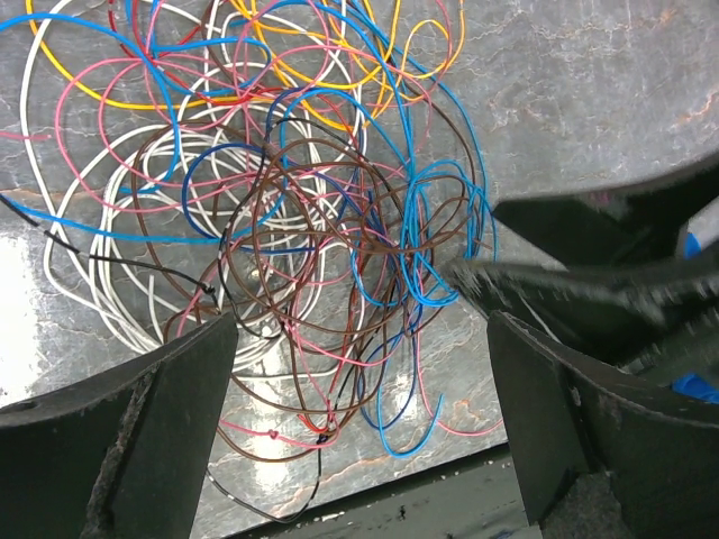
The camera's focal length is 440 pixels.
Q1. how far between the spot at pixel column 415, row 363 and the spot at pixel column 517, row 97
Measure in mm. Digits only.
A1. 211

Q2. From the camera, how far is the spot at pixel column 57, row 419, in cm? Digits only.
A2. 6.6

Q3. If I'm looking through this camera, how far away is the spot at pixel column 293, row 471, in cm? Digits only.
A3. 25.2

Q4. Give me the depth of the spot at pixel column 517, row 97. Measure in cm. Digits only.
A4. 32.8

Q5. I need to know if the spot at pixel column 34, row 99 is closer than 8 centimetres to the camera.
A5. No.

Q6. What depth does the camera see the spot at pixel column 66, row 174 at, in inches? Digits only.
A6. 7.6

